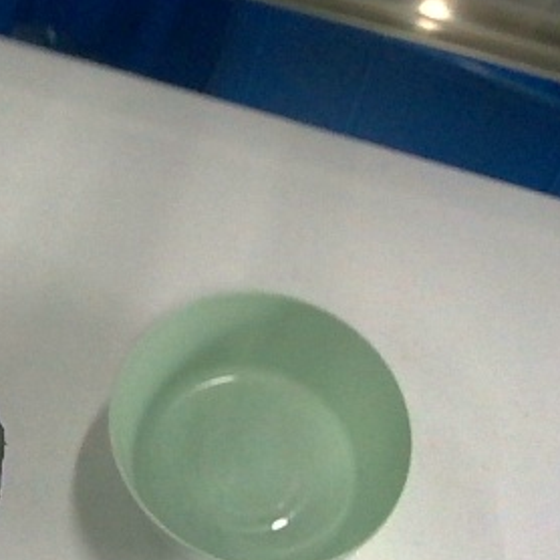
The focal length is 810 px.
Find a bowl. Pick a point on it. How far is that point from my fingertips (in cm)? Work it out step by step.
Where the fingertips would meet: pixel (338, 423), depth ~ 10.1 cm
Bowl: pixel (262, 432), depth ~ 35.6 cm
Ahead = object depth - fingertip depth = 35.6 - 10.1 = 25.5 cm
Right of the fingertips ~ -1.1 cm
Down from the fingertips ~ 6.1 cm
Distance = sqrt(ahead**2 + right**2 + down**2) = sqrt(25.5**2 + (-1.1)**2 + 6.1**2) = 26.2 cm
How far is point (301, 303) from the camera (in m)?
0.350
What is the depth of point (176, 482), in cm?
33.1
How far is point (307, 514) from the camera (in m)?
0.336
